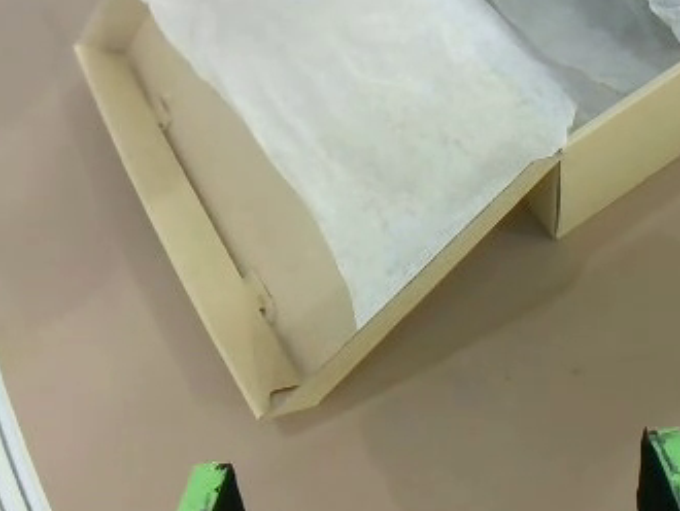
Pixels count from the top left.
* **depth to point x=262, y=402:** 419 millimeters
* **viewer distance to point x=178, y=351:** 478 millimeters
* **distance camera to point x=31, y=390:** 497 millimeters
